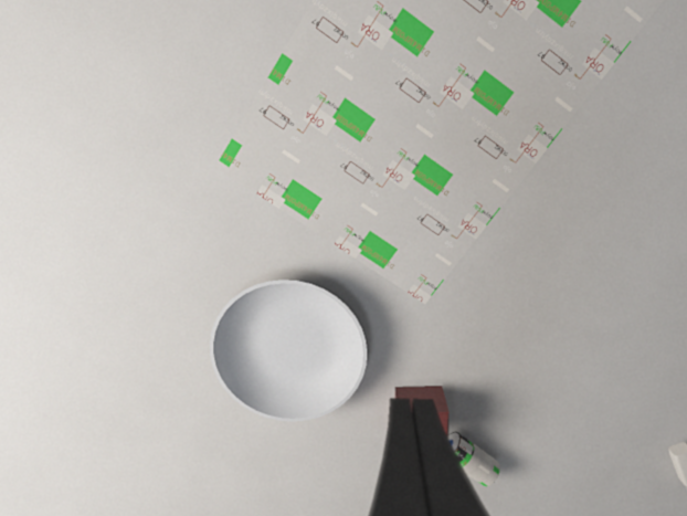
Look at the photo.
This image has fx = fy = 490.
From the lens, the bowl @ <287, 350> is about 44.0 centimetres away.
In camera coordinates, the plug @ <686, 467> has a depth of 44.8 centimetres.
The photo places the battery @ <475, 460> at a depth of 44.3 centimetres.
In this image, the depth of the spot at <549, 333> is roughly 42.8 centimetres.
